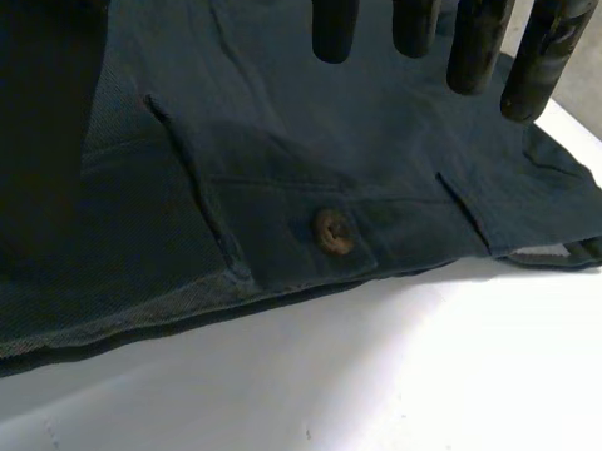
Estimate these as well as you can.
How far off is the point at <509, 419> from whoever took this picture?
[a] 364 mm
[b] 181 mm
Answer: b
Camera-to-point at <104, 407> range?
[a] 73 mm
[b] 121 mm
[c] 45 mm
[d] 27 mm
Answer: b
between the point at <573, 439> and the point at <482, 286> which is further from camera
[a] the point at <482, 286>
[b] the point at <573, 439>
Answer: a
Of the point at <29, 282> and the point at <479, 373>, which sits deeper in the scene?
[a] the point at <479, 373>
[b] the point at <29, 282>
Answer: a
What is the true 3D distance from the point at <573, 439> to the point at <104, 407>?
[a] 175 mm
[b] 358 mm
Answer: a
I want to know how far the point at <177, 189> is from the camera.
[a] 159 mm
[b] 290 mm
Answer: a
